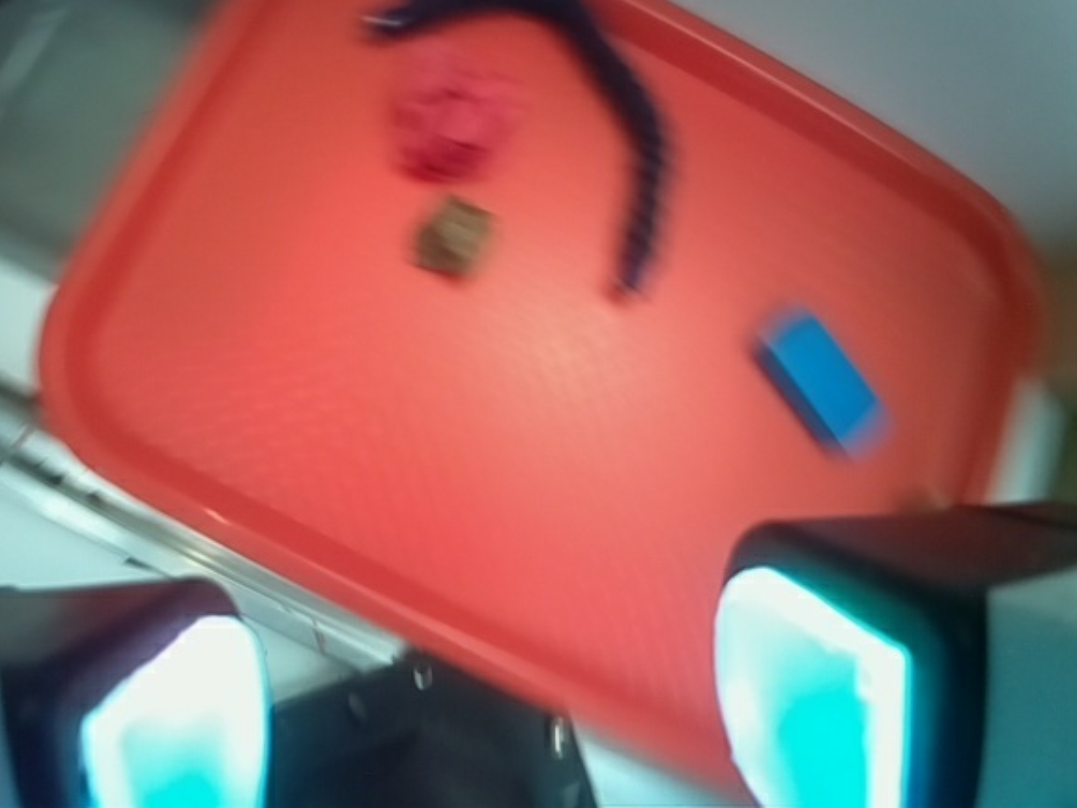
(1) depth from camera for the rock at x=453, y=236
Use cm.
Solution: Around 25.4 centimeters.
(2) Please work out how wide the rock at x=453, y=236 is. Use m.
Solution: Around 0.028 meters.
